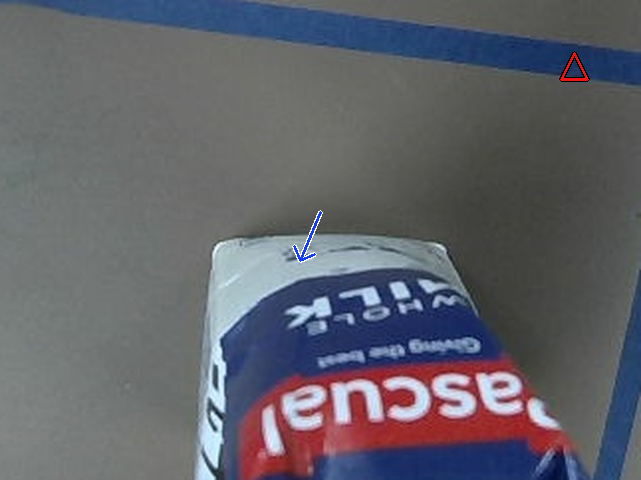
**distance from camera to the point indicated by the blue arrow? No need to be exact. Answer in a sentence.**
The estimated depth of the point indicated by the blue arrow from the camera is 22 centimetres.

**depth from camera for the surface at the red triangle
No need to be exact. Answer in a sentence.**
The distance between the lens and the surface at the red triangle is 29 centimetres.

